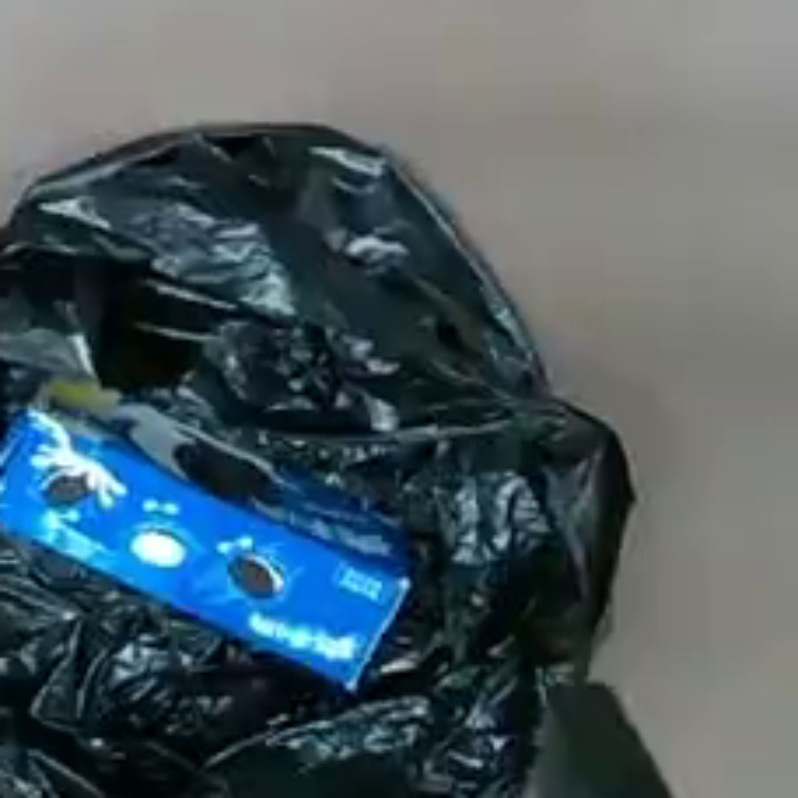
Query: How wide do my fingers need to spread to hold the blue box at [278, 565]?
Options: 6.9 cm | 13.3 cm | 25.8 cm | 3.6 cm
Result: 6.9 cm
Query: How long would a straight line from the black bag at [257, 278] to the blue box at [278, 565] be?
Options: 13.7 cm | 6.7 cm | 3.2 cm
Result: 13.7 cm
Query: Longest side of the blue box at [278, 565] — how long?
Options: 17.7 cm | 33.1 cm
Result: 17.7 cm
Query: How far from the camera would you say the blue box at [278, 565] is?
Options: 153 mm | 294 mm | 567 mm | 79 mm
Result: 567 mm
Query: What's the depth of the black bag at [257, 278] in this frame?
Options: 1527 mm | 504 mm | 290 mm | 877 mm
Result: 504 mm
